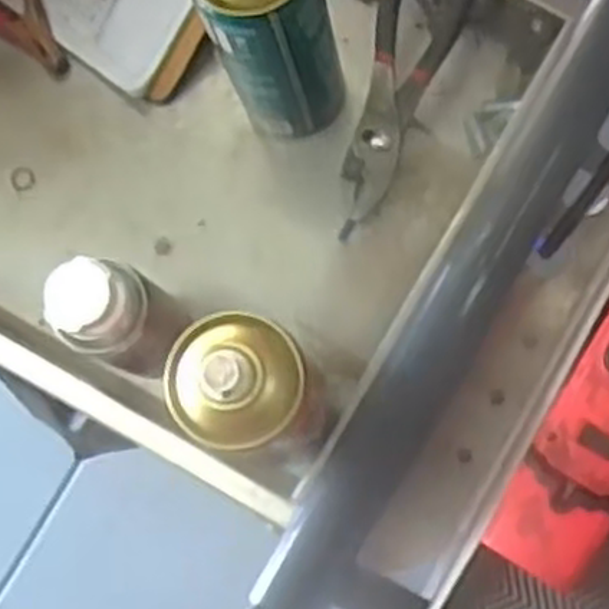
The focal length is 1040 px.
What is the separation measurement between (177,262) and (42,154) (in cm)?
11.2

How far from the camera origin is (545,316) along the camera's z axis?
618 millimetres

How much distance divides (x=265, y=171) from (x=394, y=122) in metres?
0.094

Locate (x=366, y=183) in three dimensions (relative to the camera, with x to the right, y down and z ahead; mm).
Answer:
(36, -69, 603)

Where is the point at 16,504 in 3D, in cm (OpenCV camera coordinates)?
(-38.2, 26.9, 142.8)

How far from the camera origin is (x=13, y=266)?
66.3 centimetres

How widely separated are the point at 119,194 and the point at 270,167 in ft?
0.311

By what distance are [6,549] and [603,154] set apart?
41.62 inches

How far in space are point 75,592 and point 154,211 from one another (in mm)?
848

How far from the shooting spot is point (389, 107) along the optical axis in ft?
1.991

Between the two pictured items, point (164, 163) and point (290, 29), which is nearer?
point (290, 29)

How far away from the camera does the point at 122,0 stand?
2.190 ft

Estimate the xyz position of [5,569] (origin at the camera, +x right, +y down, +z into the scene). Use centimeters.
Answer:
(-39.3, 35.1, 140.8)

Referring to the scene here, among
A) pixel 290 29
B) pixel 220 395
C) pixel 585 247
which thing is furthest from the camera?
pixel 585 247

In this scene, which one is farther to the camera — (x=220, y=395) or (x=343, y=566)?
(x=343, y=566)

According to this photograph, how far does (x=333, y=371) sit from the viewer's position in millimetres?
613

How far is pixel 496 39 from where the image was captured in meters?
0.657

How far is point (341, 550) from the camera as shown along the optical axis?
543 mm

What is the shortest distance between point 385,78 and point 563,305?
17.0 centimetres

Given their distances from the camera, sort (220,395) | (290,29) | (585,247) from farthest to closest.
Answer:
(585,247) → (290,29) → (220,395)

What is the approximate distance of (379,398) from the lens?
0.541 meters

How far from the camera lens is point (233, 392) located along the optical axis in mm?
450

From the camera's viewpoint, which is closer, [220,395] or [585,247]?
[220,395]
